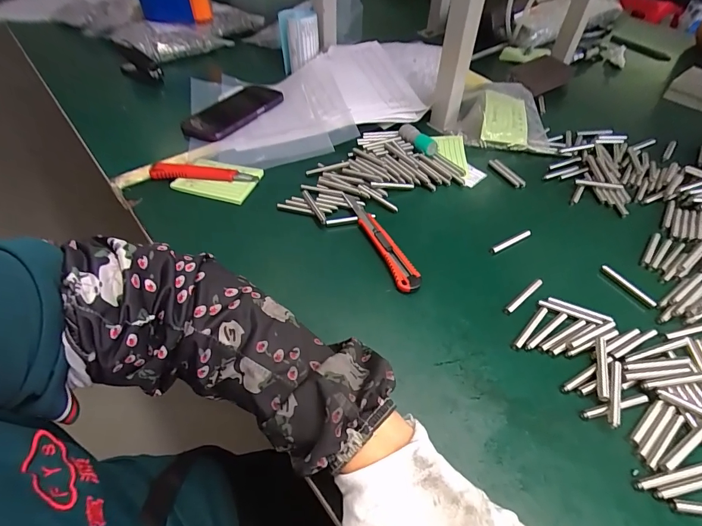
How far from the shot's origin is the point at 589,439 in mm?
295

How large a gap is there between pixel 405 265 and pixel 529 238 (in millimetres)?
158

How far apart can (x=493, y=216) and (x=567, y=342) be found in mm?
174

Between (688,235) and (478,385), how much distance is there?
345 millimetres

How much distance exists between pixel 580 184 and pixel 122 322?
21.11 inches

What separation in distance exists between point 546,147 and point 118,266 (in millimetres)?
572

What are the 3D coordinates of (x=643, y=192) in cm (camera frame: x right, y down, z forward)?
(38.1, -9.2, 50.2)

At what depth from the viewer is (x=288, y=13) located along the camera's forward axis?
2.247ft

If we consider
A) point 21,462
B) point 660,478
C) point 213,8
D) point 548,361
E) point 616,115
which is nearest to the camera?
point 21,462

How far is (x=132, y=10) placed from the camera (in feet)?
2.695

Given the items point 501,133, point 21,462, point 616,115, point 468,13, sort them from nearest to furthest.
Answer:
point 21,462 → point 468,13 → point 501,133 → point 616,115

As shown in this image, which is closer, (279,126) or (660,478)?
(660,478)

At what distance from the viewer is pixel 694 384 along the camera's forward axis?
318 mm

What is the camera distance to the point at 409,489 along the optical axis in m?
0.227

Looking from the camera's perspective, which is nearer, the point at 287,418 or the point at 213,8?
the point at 287,418

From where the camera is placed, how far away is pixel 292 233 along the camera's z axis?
46.2 cm

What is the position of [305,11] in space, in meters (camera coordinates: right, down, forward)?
(-0.081, -0.447, 0.685)

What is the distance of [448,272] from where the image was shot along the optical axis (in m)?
0.407

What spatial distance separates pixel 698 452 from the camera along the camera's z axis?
0.285m

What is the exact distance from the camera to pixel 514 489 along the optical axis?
27.2 centimetres

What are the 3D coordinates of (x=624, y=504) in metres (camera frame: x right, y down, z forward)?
(0.190, 0.167, 0.267)

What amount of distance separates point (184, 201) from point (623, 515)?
515mm

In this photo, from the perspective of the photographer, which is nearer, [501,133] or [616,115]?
[501,133]
